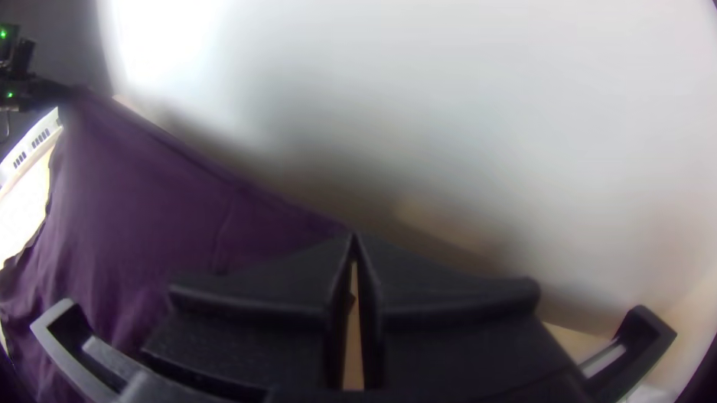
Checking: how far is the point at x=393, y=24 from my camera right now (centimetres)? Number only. 20.4
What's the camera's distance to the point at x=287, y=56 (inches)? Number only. 10.9
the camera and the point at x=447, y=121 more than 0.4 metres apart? No
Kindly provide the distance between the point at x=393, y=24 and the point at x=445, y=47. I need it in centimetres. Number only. 5.4
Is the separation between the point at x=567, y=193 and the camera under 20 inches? Yes
